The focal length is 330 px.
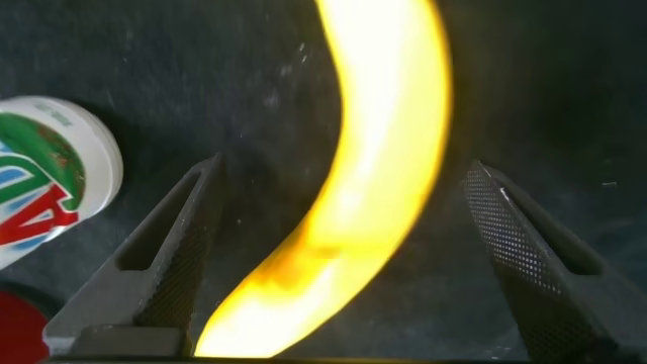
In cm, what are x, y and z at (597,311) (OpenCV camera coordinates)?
(5.8, 2.6, 6.8)

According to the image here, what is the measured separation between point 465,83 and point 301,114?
0.06 metres

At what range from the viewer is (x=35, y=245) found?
10.8 cm

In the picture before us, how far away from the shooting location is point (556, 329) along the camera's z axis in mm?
76

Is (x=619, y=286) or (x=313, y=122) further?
(x=313, y=122)

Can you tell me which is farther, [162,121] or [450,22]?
[162,121]

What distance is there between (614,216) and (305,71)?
132 mm

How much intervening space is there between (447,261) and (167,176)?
125mm

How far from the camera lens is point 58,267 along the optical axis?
0.16 meters

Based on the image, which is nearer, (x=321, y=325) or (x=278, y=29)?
(x=278, y=29)

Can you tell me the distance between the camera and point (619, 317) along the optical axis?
0.219 feet

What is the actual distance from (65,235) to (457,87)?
0.605 ft

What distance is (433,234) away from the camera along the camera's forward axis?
0.450 feet

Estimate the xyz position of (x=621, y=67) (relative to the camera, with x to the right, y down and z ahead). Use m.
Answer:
(0.101, -0.040, 0.110)

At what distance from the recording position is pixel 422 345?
0.519 feet

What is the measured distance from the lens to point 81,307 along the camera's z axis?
69mm

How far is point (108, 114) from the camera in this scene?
5.22 inches

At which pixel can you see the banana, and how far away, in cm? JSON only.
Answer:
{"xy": [384, 152], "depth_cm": 10.7}
